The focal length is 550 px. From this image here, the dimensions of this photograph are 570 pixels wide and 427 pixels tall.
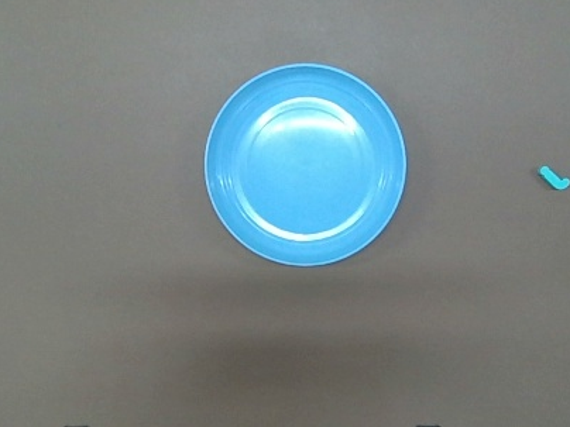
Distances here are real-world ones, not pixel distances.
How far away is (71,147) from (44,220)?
0.083m

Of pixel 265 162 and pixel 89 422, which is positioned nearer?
pixel 265 162

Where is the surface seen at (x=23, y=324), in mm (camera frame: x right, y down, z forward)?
(-284, 121, 589)

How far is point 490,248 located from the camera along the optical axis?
22.16 inches

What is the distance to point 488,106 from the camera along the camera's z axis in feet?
1.799

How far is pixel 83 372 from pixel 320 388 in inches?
10.20

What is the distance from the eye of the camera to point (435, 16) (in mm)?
541

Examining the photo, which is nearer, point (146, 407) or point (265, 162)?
point (265, 162)

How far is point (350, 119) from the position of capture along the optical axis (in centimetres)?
54.8

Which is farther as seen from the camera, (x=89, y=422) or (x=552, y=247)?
(x=89, y=422)

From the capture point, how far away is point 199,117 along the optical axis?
55.9 centimetres

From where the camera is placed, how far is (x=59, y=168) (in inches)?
22.43

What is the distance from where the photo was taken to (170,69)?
1.822ft

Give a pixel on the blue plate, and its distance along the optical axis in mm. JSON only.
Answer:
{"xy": [305, 164], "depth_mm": 554}

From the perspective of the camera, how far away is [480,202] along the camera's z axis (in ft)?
1.832

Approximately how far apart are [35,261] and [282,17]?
36.1 centimetres

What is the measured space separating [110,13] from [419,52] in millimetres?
310

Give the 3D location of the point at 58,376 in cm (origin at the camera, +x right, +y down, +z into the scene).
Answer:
(-24.8, 18.0, 59.3)
